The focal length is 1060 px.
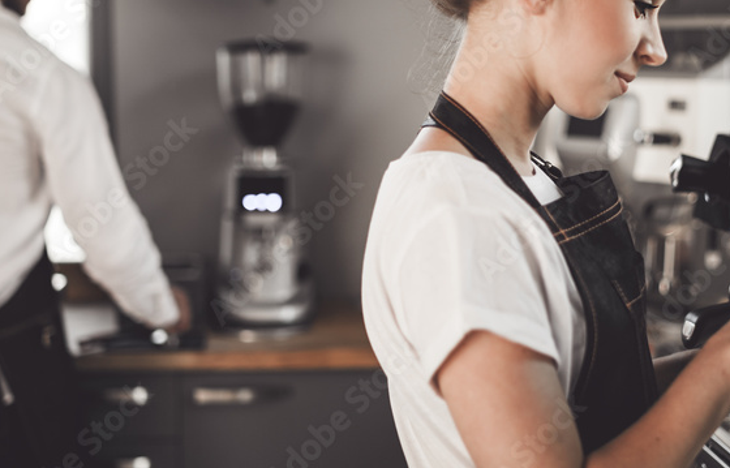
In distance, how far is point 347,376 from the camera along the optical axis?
2.37 m

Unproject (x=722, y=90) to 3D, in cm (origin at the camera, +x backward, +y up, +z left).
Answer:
(-223, 31, -76)

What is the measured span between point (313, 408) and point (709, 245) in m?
1.01

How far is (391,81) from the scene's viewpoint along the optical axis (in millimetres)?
2915

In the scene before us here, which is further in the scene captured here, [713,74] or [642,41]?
[713,74]

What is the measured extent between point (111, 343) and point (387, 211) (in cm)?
161

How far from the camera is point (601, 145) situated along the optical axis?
2456 mm

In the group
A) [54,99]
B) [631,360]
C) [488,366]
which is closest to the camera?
[488,366]

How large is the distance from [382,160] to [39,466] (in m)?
1.31

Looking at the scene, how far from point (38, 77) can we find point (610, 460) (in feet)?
4.70

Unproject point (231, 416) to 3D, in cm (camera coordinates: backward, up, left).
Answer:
(-237, -41, 30)

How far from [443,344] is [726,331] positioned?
24 centimetres

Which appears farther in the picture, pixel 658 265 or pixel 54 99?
pixel 658 265

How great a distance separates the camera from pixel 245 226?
254 centimetres

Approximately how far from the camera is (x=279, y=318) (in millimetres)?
2511

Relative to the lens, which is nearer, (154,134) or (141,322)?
(141,322)

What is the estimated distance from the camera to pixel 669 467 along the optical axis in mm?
808

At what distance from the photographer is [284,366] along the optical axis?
7.70 ft

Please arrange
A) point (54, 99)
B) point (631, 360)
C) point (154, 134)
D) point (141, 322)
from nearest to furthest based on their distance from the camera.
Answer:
point (631, 360), point (54, 99), point (141, 322), point (154, 134)

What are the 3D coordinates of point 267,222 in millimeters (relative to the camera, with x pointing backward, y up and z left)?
(-2542, 28, 231)

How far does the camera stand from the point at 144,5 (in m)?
2.87

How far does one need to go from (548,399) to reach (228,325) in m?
1.82

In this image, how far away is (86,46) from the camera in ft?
9.59
